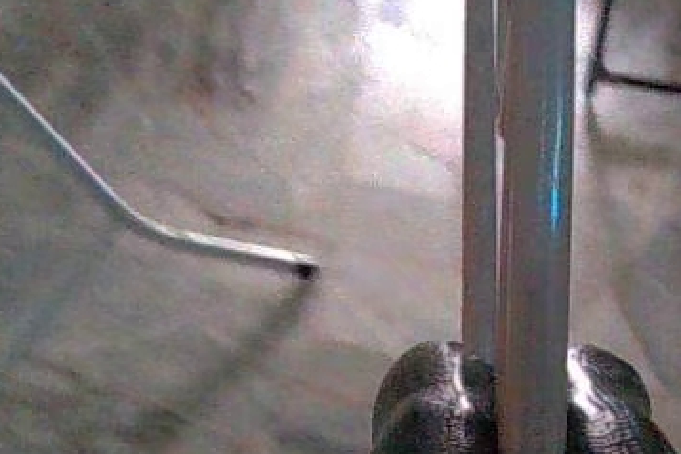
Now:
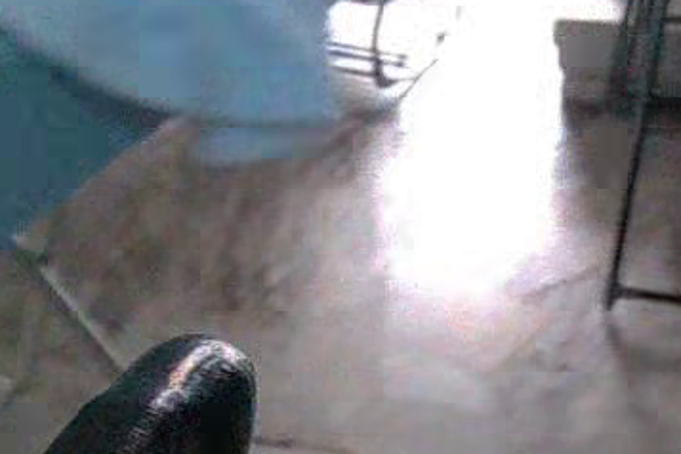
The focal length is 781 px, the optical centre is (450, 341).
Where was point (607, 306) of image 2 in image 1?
[586, 92]
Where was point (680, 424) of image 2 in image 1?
[642, 216]
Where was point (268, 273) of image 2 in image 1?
[245, 55]
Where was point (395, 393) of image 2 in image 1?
[357, 178]
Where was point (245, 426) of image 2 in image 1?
on the gripper
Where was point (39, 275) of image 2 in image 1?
out of view
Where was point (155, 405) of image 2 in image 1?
on the gripper
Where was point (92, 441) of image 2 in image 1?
on the gripper
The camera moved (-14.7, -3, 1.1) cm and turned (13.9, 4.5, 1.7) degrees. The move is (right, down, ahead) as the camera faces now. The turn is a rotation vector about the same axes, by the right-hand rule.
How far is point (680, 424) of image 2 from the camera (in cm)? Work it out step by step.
In image 1: (642, 216)
Lens distortion: small
Corrected for the turn = (642, 216) rotated by (-13.9, -4.5, -1.7) degrees = (575, 403)
Parallax in x = 575 - 680 = -105 px
Pixels from centre = 575 - 450 = 125 px
Depth = (focal length * move right - pixels from centre * move ahead) / parallax = (781 * (-14.7) - 125 * 1.1) / (-105) = (-11480.7 - 137.5) / (-105) = -11618.2 / (-105) = 110.6 cm
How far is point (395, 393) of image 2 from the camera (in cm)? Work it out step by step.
In image 1: (357, 178)
Lens distortion: small
Corrected for the turn = (357, 178) rotated by (-13.9, -4.5, -1.7) degrees = (294, 373)
Parallax in x = 294 - 395 = -101 px
Pixels from centre = 294 - 450 = -156 px
Depth = (focal length * move right - pixels from centre * move ahead) / parallax = (781 * (-14.7) - (-156) * 1.1) / (-101) = (-11480.7 - (-171.6)) / (-101) = -11309.1 / (-101) = 112.0 cm
